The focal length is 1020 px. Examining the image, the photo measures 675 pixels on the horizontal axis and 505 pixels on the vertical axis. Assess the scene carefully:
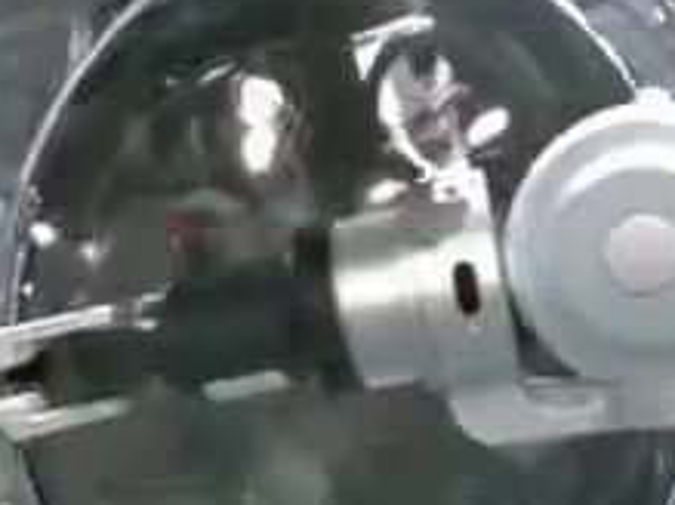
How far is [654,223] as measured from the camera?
318 mm

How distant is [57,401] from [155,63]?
0.247 metres

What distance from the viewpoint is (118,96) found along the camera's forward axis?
1.799ft

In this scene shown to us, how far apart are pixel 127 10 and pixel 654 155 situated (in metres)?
0.299

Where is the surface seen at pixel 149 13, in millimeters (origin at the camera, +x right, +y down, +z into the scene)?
(-97, -121, 531)

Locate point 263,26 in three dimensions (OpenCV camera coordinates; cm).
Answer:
(-4.1, -12.3, 57.0)

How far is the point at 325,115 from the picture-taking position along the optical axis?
0.587m

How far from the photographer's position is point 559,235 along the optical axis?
32.7 cm

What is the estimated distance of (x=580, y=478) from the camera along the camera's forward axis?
60.8 centimetres

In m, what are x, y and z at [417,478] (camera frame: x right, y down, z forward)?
(0.047, 0.135, 0.596)

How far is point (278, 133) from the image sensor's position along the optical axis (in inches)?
23.22

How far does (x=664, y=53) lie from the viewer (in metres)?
0.611

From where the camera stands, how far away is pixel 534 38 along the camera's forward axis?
0.600 meters

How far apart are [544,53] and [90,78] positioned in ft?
0.846

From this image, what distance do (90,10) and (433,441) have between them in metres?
0.306

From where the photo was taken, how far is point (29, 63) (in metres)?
0.501

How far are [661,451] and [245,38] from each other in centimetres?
33.8
